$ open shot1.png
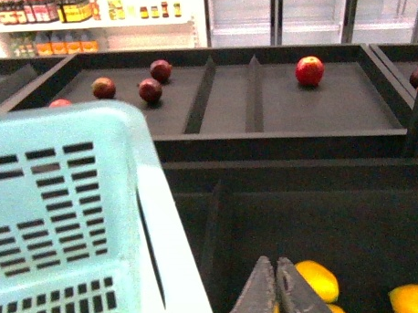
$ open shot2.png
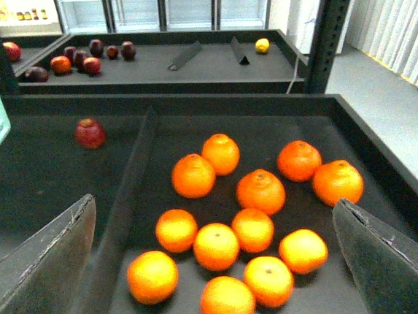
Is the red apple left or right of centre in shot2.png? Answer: left
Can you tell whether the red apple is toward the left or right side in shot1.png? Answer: right
